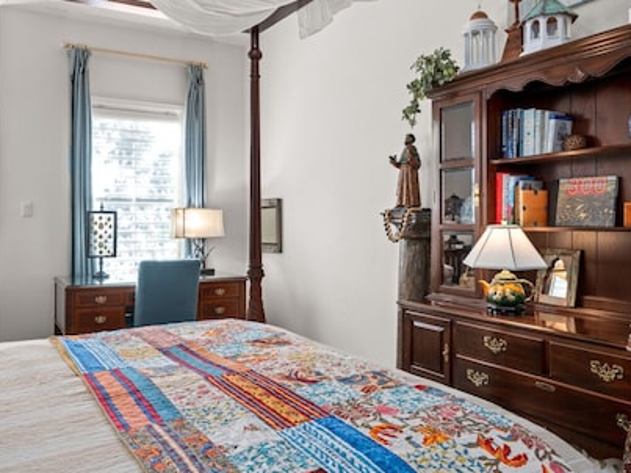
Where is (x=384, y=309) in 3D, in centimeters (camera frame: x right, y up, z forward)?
(44, -48, 376)

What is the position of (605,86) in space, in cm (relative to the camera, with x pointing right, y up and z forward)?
(123, 65, 251)

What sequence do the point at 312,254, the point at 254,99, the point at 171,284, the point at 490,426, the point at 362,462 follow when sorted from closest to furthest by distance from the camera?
1. the point at 362,462
2. the point at 490,426
3. the point at 254,99
4. the point at 171,284
5. the point at 312,254

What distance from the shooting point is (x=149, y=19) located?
4485mm

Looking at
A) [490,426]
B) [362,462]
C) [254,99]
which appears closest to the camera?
[362,462]

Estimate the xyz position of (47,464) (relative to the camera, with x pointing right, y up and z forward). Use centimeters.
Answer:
(-52, -44, 105)

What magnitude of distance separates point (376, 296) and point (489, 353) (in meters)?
1.35

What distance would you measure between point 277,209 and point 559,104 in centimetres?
267

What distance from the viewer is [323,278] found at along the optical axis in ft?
14.4

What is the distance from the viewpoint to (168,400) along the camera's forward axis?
4.71 feet

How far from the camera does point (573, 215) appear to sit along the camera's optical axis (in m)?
2.56

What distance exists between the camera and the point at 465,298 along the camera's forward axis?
9.34ft

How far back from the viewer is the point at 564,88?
8.72 ft

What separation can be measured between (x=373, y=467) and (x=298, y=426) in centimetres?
23

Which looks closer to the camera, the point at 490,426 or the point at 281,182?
the point at 490,426

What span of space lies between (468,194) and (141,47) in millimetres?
3296

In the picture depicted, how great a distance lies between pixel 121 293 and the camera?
157 inches

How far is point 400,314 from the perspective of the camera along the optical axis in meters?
3.07

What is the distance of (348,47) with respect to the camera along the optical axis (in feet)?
13.3

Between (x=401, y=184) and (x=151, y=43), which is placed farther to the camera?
(x=151, y=43)

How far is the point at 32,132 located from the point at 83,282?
1.36 metres

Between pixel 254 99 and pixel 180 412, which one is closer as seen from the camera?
pixel 180 412

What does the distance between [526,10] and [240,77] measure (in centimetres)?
309
